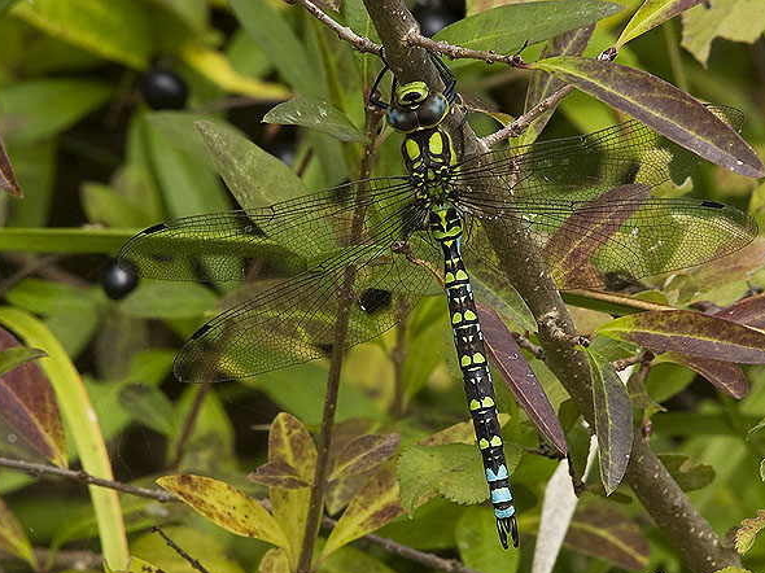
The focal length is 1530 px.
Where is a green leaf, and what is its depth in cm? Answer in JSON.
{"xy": [658, 109], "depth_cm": 21.1}
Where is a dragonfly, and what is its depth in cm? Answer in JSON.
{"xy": [424, 233], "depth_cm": 27.1}
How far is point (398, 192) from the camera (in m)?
0.273
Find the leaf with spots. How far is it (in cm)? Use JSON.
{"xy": [611, 420], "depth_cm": 21.8}
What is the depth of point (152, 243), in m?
0.265
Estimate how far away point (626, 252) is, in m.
0.261
